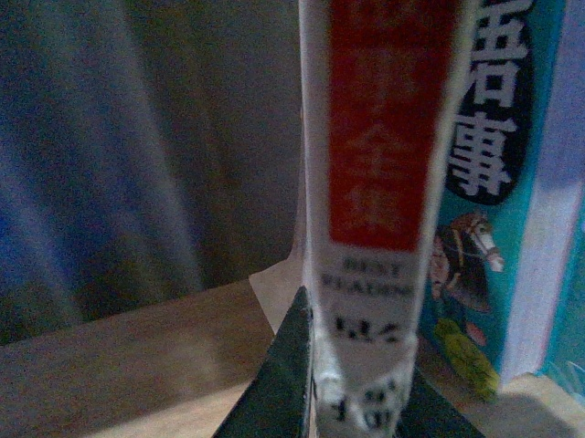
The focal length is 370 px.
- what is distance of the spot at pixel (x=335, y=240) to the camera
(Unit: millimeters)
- Around 60mm.
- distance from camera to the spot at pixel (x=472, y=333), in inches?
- 7.9in from the camera.
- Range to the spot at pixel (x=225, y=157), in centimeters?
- The spot at pixel (x=225, y=157) sits about 45.4cm away.
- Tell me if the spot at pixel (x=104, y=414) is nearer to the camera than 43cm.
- yes
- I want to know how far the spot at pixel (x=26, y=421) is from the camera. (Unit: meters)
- Approximately 0.243m.
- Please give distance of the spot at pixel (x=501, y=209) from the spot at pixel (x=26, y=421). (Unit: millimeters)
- Best guess: 316mm.
